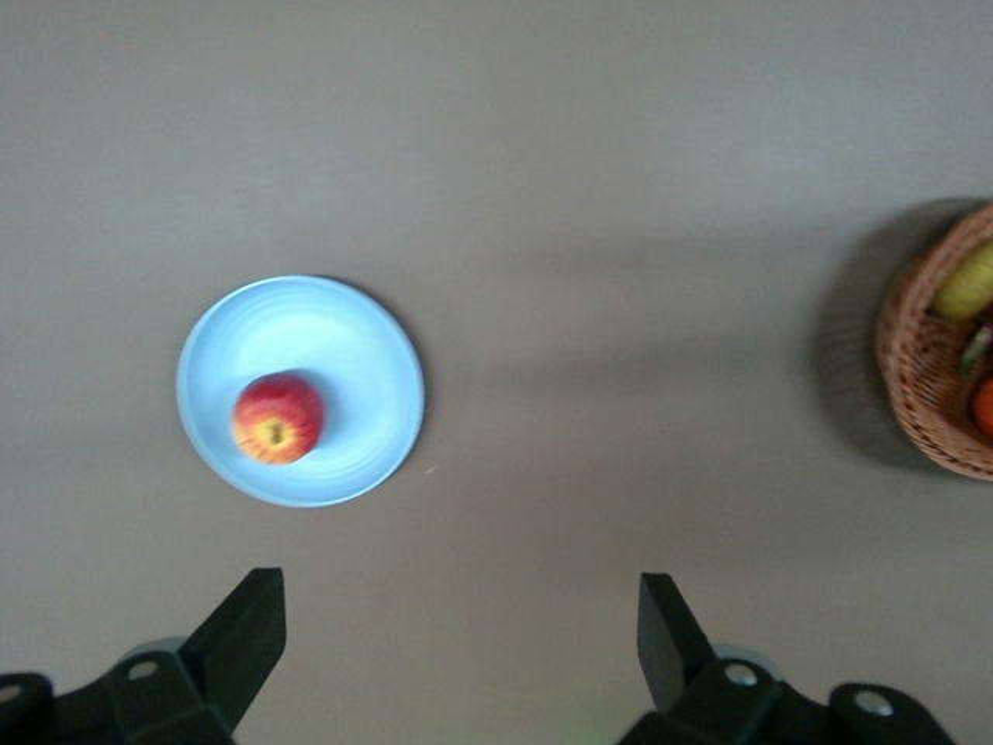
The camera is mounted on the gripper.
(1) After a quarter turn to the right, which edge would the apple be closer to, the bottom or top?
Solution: Top
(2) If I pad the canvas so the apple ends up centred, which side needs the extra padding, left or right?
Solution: Left
